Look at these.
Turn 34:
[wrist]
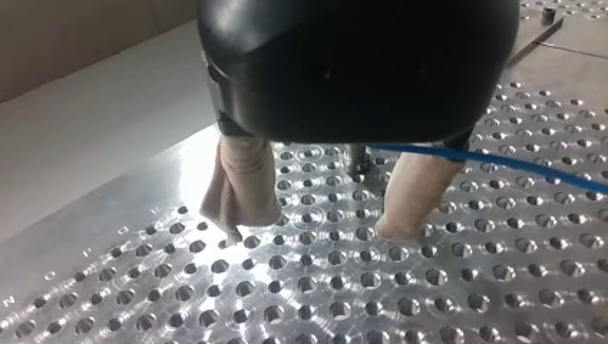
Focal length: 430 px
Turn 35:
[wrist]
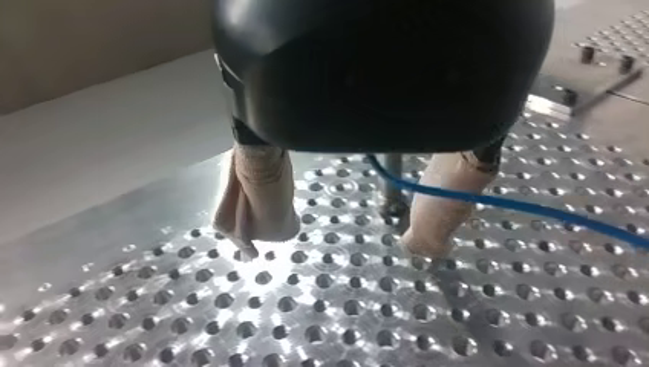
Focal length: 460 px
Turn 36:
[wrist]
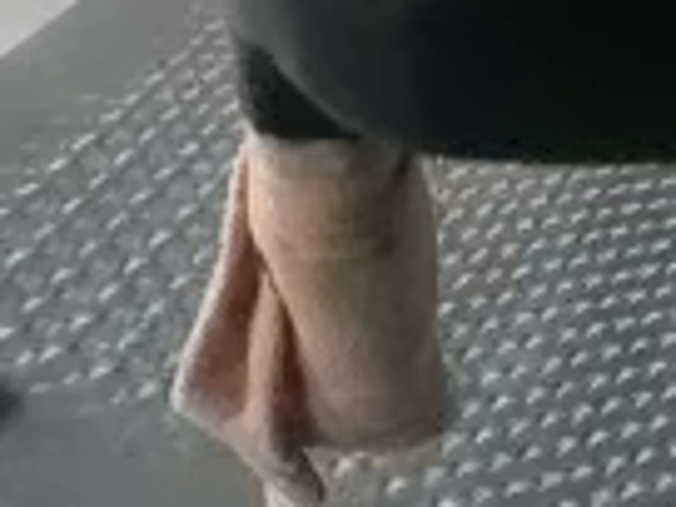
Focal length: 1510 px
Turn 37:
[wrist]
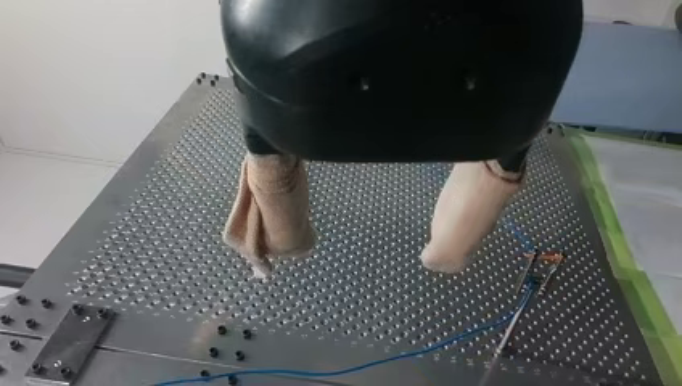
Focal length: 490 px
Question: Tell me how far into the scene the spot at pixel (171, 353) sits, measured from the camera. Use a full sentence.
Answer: The range from the camera to the spot at pixel (171, 353) is 55.1 centimetres.

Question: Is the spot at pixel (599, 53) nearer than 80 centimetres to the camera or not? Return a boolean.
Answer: false

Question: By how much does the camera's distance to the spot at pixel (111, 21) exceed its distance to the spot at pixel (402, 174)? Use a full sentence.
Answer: The offset in depth of the spot at pixel (111, 21) relative to the spot at pixel (402, 174) is 64.8 centimetres.

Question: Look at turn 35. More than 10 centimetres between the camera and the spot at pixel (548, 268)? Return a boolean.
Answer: true

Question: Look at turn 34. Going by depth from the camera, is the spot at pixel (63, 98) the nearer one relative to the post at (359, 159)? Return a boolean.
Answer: false

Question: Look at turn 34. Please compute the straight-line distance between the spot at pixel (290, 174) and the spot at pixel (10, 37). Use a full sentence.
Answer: The direct distance between the spot at pixel (290, 174) and the spot at pixel (10, 37) works out to 234.7 centimetres.

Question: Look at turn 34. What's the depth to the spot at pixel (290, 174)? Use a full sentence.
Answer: The spot at pixel (290, 174) lies at roughly 25.8 centimetres from the camera.

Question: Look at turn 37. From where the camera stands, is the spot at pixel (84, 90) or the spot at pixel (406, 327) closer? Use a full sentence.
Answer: Weighing the spot at pixel (84, 90) against the spot at pixel (406, 327) for camera distance, the nearer is the spot at pixel (406, 327).

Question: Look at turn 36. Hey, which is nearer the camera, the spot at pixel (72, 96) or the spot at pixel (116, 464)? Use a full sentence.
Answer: From the camera's viewpoint, the closer of the spot at pixel (72, 96) and the spot at pixel (116, 464) is the spot at pixel (116, 464).

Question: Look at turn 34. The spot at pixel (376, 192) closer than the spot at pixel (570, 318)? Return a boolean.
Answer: false

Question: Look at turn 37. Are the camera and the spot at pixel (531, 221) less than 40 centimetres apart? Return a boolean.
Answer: false

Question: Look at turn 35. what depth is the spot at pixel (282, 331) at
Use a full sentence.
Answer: Measured from the camera, the spot at pixel (282, 331) is 18.8 centimetres away.

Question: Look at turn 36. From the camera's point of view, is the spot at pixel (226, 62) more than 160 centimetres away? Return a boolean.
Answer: false

